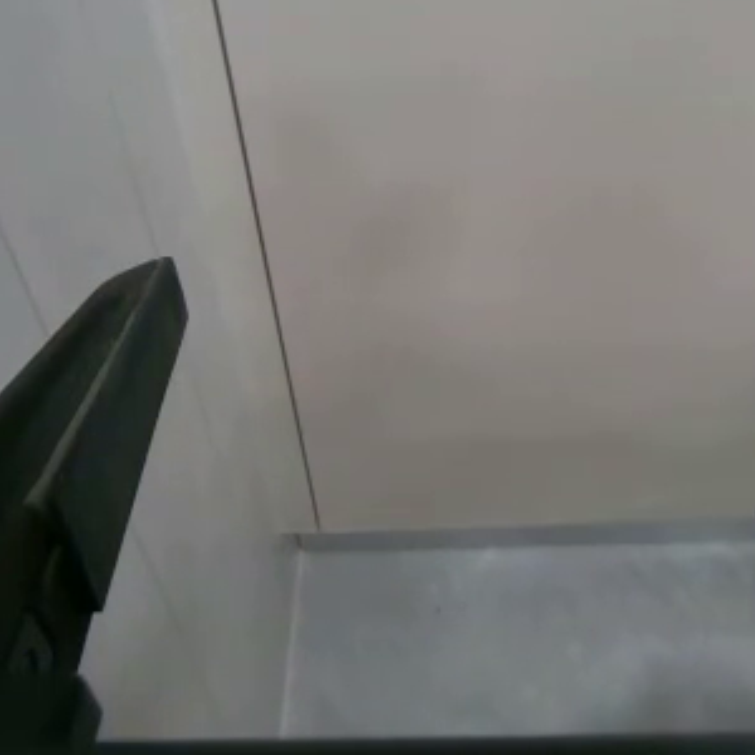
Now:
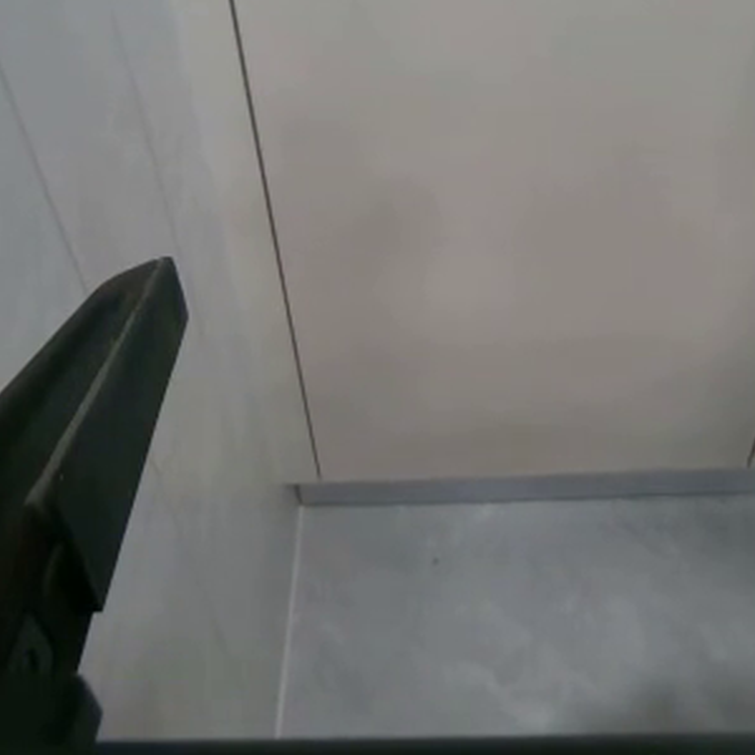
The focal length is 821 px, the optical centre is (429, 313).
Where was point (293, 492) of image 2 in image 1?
[291, 539]
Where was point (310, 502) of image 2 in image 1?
[310, 547]
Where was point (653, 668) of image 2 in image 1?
[661, 722]
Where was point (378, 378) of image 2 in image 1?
[380, 431]
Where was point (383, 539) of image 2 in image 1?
[385, 586]
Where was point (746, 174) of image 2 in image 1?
out of view
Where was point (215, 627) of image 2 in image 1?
[211, 703]
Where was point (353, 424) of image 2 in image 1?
[354, 475]
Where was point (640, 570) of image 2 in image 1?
[647, 618]
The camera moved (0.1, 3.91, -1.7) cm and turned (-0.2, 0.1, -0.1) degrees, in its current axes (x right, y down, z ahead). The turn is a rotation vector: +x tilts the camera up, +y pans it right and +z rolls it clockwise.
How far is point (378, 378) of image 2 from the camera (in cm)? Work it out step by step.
Match in image 1: (380, 431)
Lens distortion: small
Corrected for the turn = (380, 431) rotated by (0.2, -0.1, 0.1) degrees = (378, 428)
Parallax in y = 428 - 378 = 50 px
Pixels from centre = 428 - 313 = 115 px
Depth = (focal length × move down - pixels from centre × move ahead) / parallax = (821 × 3.91 - 115 × (-1.7)) / 50 = (3210.11 - (-195.5)) / 50 = 3405.61 / 50 = 68.1 cm
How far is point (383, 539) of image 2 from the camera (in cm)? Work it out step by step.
Match in image 1: (385, 586)
Lens distortion: small
Corrected for the turn = (385, 586) rotated by (0.2, -0.1, 0.1) degrees = (383, 583)
Parallax in y = 583 - 539 = 44 px
Pixels from centre = 583 - 313 = 270 px
Depth = (focal length × move down - pixels from centre × move ahead) / parallax = (821 × 3.91 - 270 × (-1.7)) / 44 = (3210.11 - (-459)) / 44 = 3669.11 / 44 = 83.4 cm
